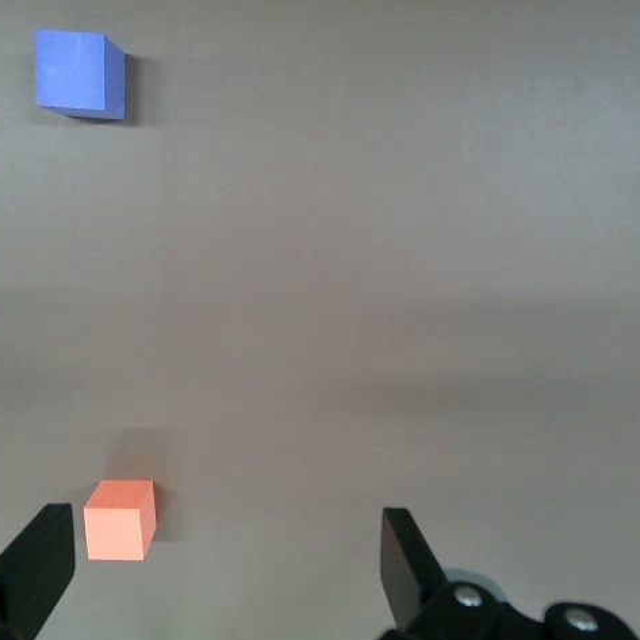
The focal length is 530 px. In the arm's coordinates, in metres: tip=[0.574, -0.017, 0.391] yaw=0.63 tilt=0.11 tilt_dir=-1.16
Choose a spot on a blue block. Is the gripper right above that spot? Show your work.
Blue block: at (79, 64)
Spot straight below the gripper: (261, 300)
Error right in the image: about -0.149 m
Error up in the image: about 0.216 m
Image right, in the arm's axes = (cos(yaw), sin(yaw)) = (cos(0.63), sin(0.63)) = (0.808, 0.589)
Image up, in the arm's axes = (-sin(yaw), cos(yaw)) = (-0.589, 0.808)
Move = error right * image right + error up * image up = -0.149 * (0.808, 0.589) + 0.216 * (-0.589, 0.808) = (-0.248, 0.087) m
Target = tip + move = (0.574, -0.017) + (-0.248, 0.087) = (0.326, 0.070) m
Length of the move = sqrt((-0.248)^2 + 0.087^2) = 0.263 m
Lined up (within 0.02 m)? 0.263 >= 0.02, so no
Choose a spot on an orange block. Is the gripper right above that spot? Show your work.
Orange block: at (121, 506)
Spot straight below the gripper: (261, 300)
Error right in the image: about -0.152 m
Error up in the image: about -0.212 m
Image right, in the arm's axes = (cos(yaw), sin(yaw)) = (cos(0.63), sin(0.63)) = (0.808, 0.589)
Image up, in the arm's axes = (-sin(yaw), cos(yaw)) = (-0.589, 0.808)
Move = error right * image right + error up * image up = -0.152 * (0.808, 0.589) + (-0.212) * (-0.589, 0.808) = (0.002, -0.261) m
Target = tip + move = (0.574, -0.017) + (0.002, -0.261) = (0.576, -0.278) m
Length of the move = sqrt(0.002^2 + (-0.261)^2) = 0.261 m
Lined up (within 0.02 m)? 0.261 >= 0.02, so no
